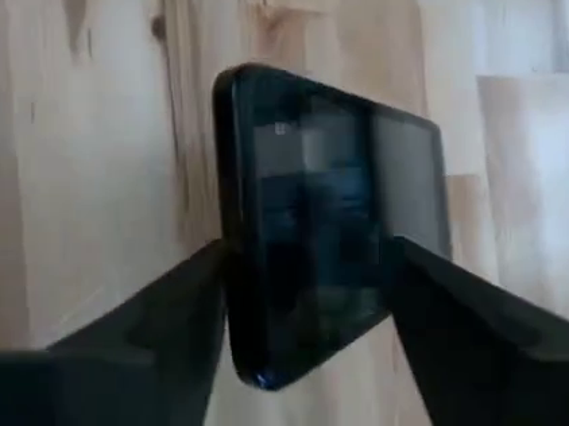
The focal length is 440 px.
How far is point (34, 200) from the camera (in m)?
0.143
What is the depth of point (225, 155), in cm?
9.0
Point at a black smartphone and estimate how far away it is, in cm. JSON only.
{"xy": [331, 158], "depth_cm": 11.1}
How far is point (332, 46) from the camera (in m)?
0.196
